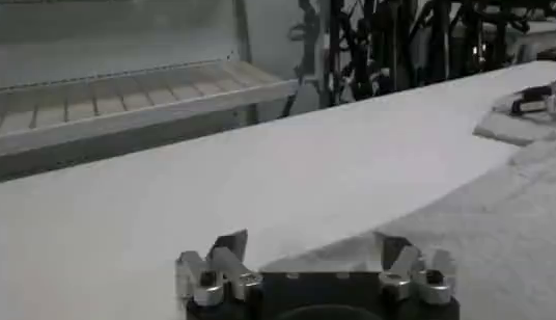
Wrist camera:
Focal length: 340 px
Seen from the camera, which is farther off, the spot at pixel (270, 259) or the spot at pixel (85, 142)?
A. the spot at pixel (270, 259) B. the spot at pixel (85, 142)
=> B
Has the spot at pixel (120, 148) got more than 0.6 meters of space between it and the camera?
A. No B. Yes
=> B
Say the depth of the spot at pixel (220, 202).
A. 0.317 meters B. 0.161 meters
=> A
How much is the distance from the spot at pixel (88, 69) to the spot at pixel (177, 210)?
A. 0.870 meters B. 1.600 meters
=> A
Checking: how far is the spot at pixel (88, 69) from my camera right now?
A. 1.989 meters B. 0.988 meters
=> B
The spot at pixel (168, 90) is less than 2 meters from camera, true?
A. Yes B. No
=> A
